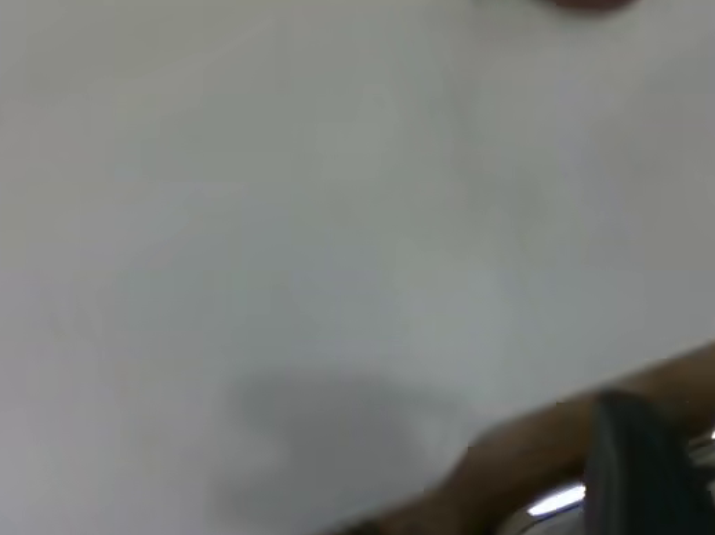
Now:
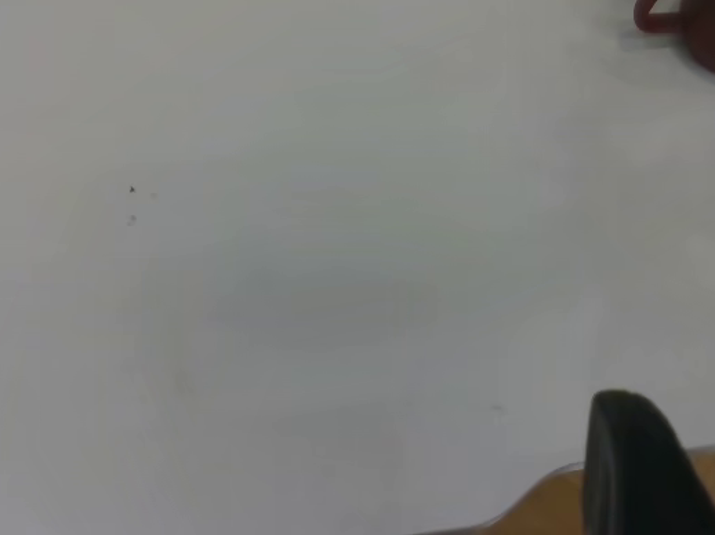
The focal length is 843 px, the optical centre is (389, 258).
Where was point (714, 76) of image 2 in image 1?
[569, 11]
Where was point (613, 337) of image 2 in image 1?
[516, 310]
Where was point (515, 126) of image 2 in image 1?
[389, 115]
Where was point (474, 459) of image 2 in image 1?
[420, 450]
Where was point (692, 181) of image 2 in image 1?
[563, 135]
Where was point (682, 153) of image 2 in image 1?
[550, 107]
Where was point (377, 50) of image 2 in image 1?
[235, 60]
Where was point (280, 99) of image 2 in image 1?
[155, 141]
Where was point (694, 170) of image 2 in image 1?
[564, 123]
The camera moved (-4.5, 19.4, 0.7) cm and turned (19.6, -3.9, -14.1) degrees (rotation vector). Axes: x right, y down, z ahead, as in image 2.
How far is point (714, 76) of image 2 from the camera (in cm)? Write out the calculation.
Same point in image 1: (569, 11)
Lens distortion: small
With the camera's turn undone = (569, 11) rotated by (-19.6, 3.9, 14.1) degrees = (643, 359)
Parallax in y = 359 - 76 = 283 px
Pixels from centre = 359 - 258 = 101 px
Depth = (focal length * move down - pixels from centre * move ahead) / parallax = (843 * 19.4 - 101 * 0.7) / 283 = (16354.2 - 70.7) / 283 = 16283.5 / 283 = 57.5 cm
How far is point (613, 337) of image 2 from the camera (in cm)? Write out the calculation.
Same point in image 1: (516, 310)
Lens distortion: small
With the camera's turn undone = (516, 310) rotated by (-19.6, 3.9, 14.1) degrees = (534, 660)
Parallax in y = 660 - 337 = 323 px
Pixels from centre = 660 - 258 = 402 px
Depth = (focal length * move down - pixels from centre * move ahead) / parallax = (843 * 19.4 - 402 * 0.7) / 323 = (16354.2 - 281.4) / 323 = 16072.8 / 323 = 49.8 cm
